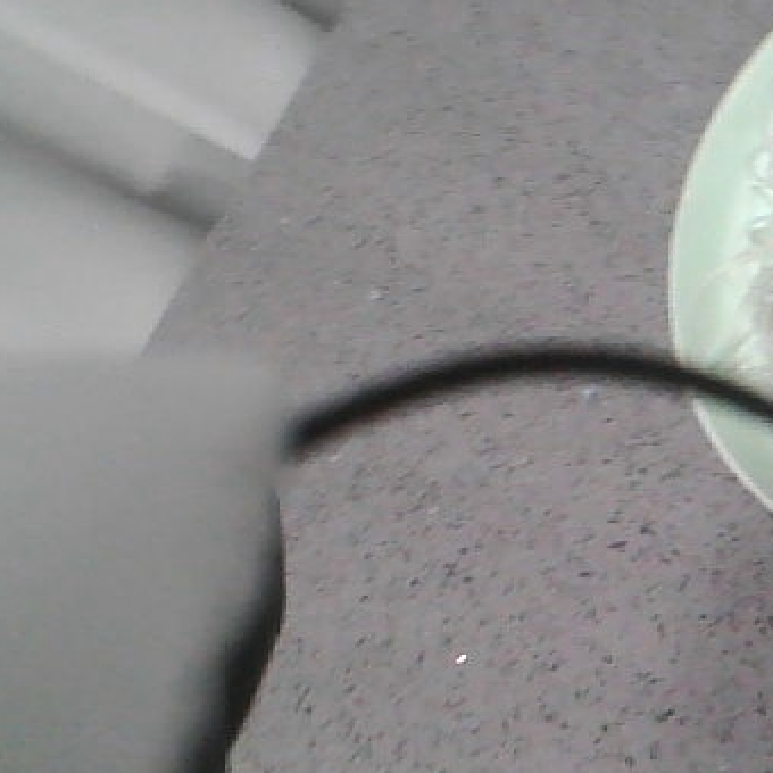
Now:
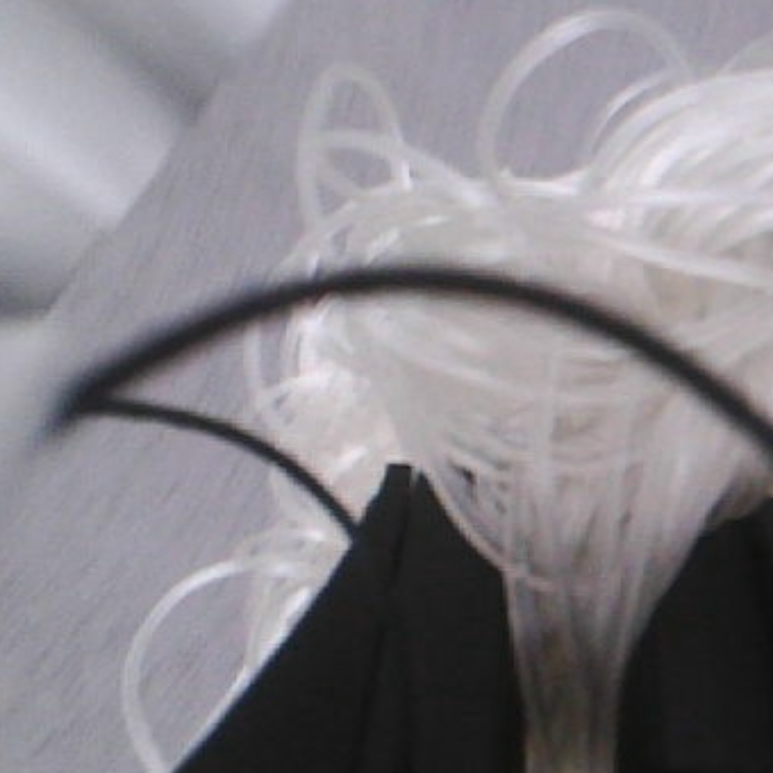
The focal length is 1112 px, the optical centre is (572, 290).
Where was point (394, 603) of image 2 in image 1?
on the gripper
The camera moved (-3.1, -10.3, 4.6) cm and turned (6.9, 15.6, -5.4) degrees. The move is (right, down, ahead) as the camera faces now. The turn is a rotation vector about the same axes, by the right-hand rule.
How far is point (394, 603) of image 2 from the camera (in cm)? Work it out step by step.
Same point in image 1: it moves with the camera, so can't triangulate
Estimated depth ≈ 9.0 cm
